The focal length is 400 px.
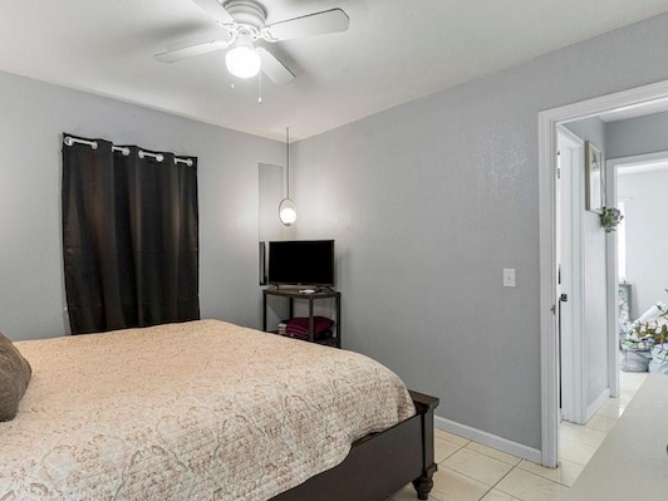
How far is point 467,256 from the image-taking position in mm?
2877

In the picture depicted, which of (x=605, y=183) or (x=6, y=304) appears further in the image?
(x=605, y=183)

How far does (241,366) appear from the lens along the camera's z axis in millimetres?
1800

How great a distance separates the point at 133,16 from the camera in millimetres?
1978

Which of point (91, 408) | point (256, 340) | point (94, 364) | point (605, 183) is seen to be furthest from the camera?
point (605, 183)

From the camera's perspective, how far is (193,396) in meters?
1.42

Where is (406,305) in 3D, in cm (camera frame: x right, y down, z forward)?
(57, 45, 324)

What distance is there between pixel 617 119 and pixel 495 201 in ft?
5.92

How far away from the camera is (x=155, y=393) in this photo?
56.8 inches

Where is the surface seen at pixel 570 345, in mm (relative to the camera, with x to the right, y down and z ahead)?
(1810, 735, 3171)

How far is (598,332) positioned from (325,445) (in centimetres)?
288

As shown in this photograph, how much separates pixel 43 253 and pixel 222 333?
140cm

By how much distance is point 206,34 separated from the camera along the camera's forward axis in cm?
209

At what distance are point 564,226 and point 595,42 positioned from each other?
51.4 inches

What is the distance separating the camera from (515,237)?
8.71 ft

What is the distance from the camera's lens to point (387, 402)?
1.93 m

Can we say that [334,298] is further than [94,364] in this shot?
Yes

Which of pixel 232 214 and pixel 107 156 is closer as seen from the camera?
pixel 107 156

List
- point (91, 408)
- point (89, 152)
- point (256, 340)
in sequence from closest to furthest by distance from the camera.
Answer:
point (91, 408) → point (256, 340) → point (89, 152)

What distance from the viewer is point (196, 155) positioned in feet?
11.6

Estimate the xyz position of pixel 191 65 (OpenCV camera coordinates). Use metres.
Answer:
(-0.93, -1.20, 2.54)

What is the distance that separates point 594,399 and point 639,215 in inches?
134

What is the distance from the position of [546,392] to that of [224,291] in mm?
2659
